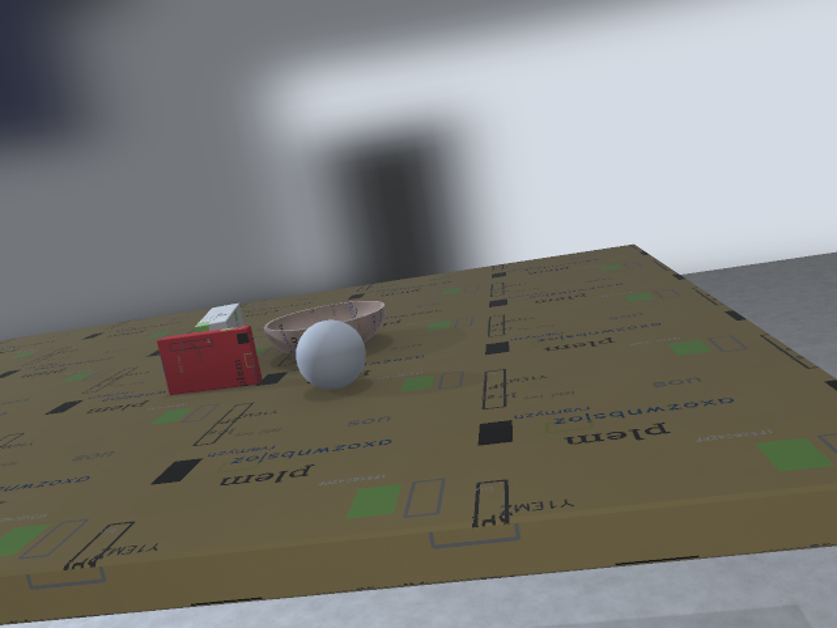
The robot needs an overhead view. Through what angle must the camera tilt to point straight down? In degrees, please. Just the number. 79
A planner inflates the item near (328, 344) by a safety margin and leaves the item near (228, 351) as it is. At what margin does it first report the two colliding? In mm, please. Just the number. 67
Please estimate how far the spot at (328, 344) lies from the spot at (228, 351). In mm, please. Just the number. 132
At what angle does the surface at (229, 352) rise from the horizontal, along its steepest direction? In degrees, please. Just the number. 90
